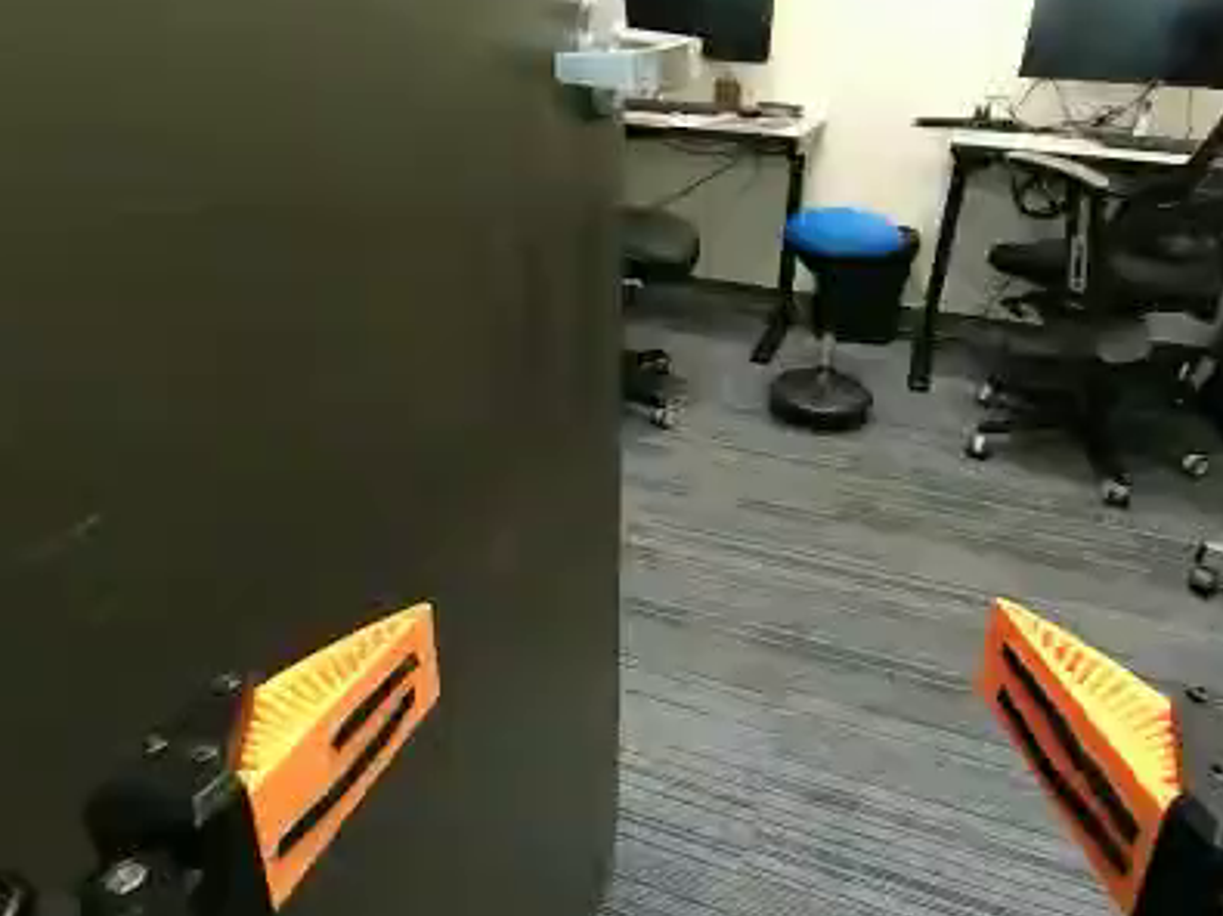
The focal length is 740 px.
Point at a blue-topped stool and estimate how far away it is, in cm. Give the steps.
Location: (859, 255)
Opposite edges: (806, 424), (860, 208)
Span in the image = sqrt((860 - 806)^2 + (424 - 208)^2) = 223 px
True span ≈ 60.9 cm
Depth = focal length * true span / span in the image = 740 * 60.9 / 223 = 202.1 cm
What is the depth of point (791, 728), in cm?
123.7
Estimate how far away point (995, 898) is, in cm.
99.8
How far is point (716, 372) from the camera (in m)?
2.527
